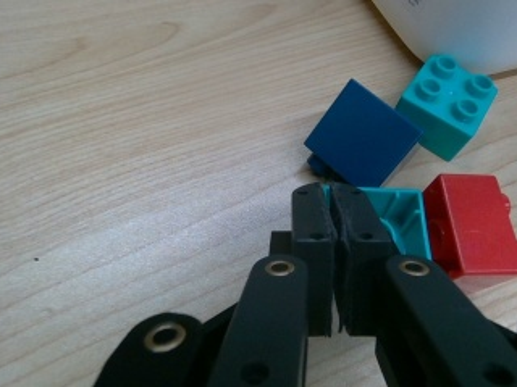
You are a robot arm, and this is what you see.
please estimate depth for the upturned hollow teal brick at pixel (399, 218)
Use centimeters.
10.0 centimeters
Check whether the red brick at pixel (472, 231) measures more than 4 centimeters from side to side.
No
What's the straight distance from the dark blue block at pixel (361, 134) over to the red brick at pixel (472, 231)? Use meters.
0.047 meters
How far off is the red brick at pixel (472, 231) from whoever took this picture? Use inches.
3.9 inches
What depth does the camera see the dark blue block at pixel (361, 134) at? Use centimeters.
12.1 centimeters
